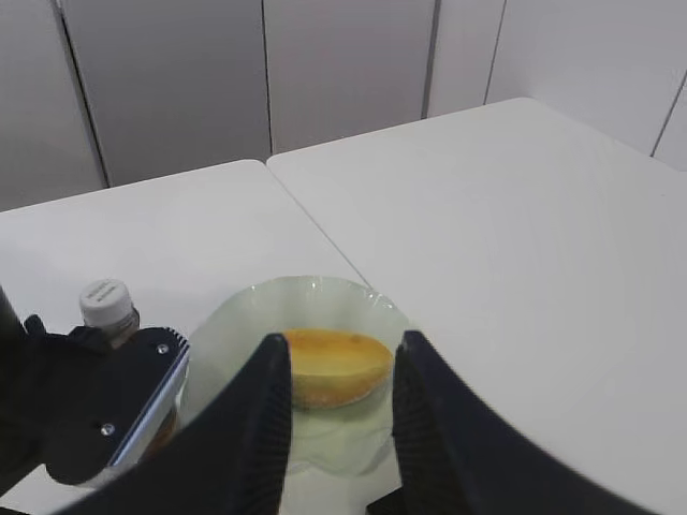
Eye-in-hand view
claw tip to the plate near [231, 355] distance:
41 centimetres.
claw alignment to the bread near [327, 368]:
Left by 1 centimetre, down by 22 centimetres.
